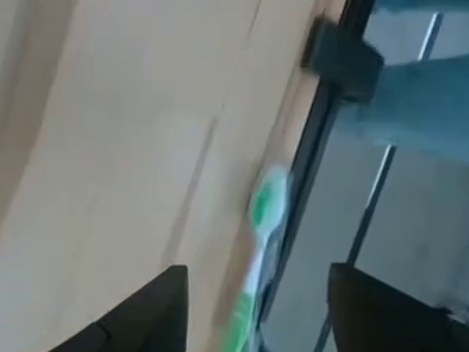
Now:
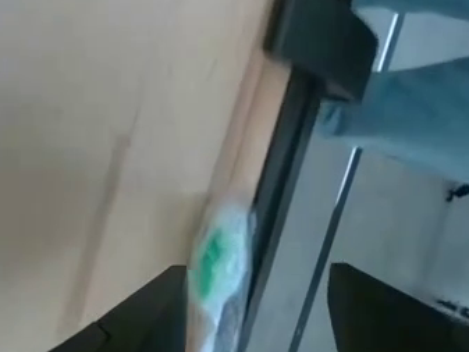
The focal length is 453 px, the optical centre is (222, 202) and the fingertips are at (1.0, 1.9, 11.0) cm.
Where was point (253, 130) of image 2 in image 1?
[293, 119]
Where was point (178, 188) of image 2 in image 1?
[243, 155]
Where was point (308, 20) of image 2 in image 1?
[330, 48]
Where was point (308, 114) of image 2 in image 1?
[330, 112]
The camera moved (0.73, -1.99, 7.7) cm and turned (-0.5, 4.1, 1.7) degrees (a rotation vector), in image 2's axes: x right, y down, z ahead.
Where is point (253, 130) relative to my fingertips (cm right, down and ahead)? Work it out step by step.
In image 1: (293, 119)
Lens distortion: small
With the camera's turn undone = (293, 119) rotated by (0.5, -4.1, -1.7) degrees = (258, 114)
Parallax in y = 114 - 130 = -16 px
Pixels from centre = 114 - 202 = -88 px
Depth = (focal length · move down - pixels from centre · move ahead) / parallax = (453 · (-1.99) - (-88) · 7.7) / (-16) = (-901.47 - (-677.6)) / (-16) = -223.87 / (-16) = 14.0 cm
Right of the camera = (x - centre x) · depth / focal length = (253 - 222) · 14.0 / 453 = 1.0 cm
Down from the camera = (y - centre y) · depth / focal length = (130 - 202) · 14.0 / 453 = -2.2 cm
From the fingertips = (right, down, depth) - fingertips = (1.0, -2.2, 14.0) - (1.0, 1.9, 11.0) = (0.0, -4.1, 3.0) cm
If I closed now, would that point be between the fingertips? no
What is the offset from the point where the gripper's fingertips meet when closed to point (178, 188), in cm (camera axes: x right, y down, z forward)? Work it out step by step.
In image 1: (243, 155)
Lens distortion: small
With the camera's turn undone = (243, 155) rotated by (0.5, -4.1, -1.7) degrees = (209, 151)
Parallax in y = 151 - 188 = -37 px
Pixels from centre = 151 - 202 = -51 px
Depth = (focal length · move down - pixels from centre · move ahead) / parallax = (453 · (-1.99) - (-51) · 7.7) / (-37) = (-901.47 - (-392.7)) / (-37) = -508.77 / (-37) = 13.8 cm
Right of the camera = (x - centre x) · depth / focal length = (178 - 222) · 13.8 / 453 = -1.3 cm
Down from the camera = (y - centre y) · depth / focal length = (188 - 202) · 13.8 / 453 = -0.4 cm
From the fingertips = (right, down, depth) - fingertips = (-1.3, -0.4, 13.8) - (1.0, 1.9, 11.0) = (-2.3, -2.3, 2.8) cm
If I closed now, would that point be between the fingertips? no
